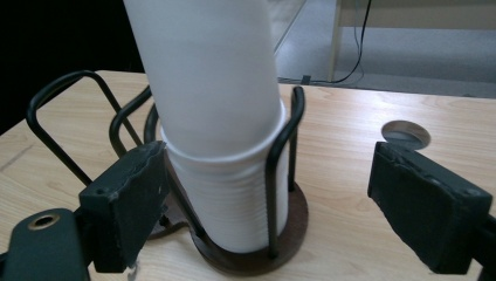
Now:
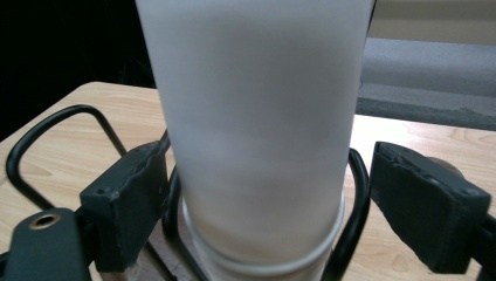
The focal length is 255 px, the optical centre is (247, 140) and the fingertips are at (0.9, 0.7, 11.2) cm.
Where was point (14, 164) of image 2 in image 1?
[32, 113]
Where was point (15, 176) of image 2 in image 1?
[33, 122]
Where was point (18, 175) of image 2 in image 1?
[35, 121]
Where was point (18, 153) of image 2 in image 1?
[33, 106]
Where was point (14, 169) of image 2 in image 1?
[32, 116]
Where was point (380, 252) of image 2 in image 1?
[347, 197]
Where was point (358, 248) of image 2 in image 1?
[328, 195]
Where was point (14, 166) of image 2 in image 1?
[32, 114]
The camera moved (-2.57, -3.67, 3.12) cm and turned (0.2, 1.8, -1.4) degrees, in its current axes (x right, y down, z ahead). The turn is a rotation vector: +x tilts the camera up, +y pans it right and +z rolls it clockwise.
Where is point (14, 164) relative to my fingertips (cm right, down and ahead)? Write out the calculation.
Same point in image 1: (32, 113)
Lens distortion: small
With the camera's turn undone = (32, 113) rotated by (-0.2, -1.8, 1.4) degrees = (19, 108)
Parallax in y = 108 - 164 = -56 px
Pixels from centre = 108 - 140 = -32 px
Depth = (focal length · move down - pixels from centre · move ahead) / parallax = (255 · (-3.67) - (-32) · 3.12) / (-56) = (-935.85 - (-99.84)) / (-56) = -836.01 / (-56) = 14.9 cm
Right of the camera = (x - centre x) · depth / focal length = (14 - 247) · 14.9 / 255 = -13.6 cm
Down from the camera = (y - centre y) · depth / focal length = (164 - 140) · 14.9 / 255 = 1.4 cm
Offset = (right, down, depth) - fingertips = (-13.6, 1.4, 14.9) - (0.9, 0.7, 11.2) = (-14.5, 0.7, 3.7) cm
Between the fingers? no
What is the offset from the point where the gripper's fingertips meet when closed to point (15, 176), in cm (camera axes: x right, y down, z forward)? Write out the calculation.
Same point in image 1: (33, 122)
Lens distortion: small
With the camera's turn undone = (33, 122) rotated by (-0.2, -1.8, 1.4) degrees = (20, 117)
Parallax in y = 117 - 176 = -59 px
Pixels from centre = 117 - 140 = -23 px
Depth = (focal length · move down - pixels from centre · move ahead) / parallax = (255 · (-3.67) - (-23) · 3.12) / (-59) = (-935.85 - (-71.76)) / (-59) = -864.09 / (-59) = 14.6 cm
Right of the camera = (x - centre x) · depth / focal length = (15 - 247) · 14.6 / 255 = -13.3 cm
Down from the camera = (y - centre y) · depth / focal length = (176 - 140) · 14.6 / 255 = 2.1 cm
Offset = (right, down, depth) - fingertips = (-13.3, 2.1, 14.6) - (0.9, 0.7, 11.2) = (-14.2, 1.4, 3.4) cm
Between the fingers? no
